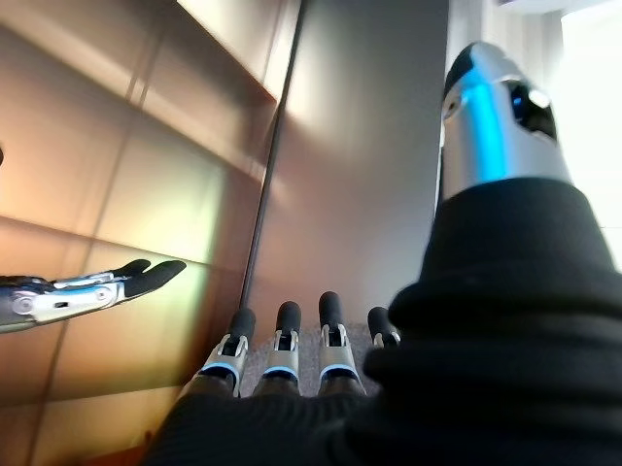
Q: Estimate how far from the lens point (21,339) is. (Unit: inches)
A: 28.7 in.
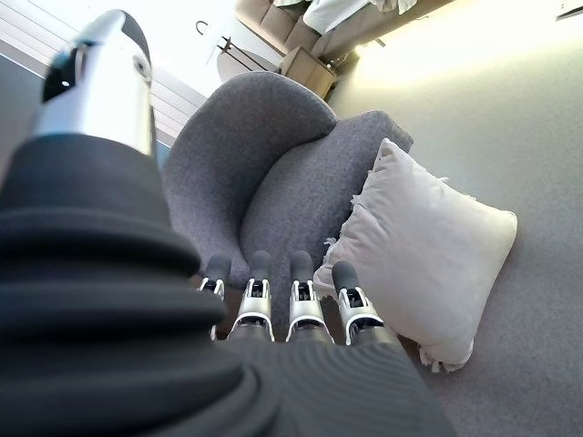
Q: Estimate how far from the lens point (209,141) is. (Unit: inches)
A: 46.6 in.
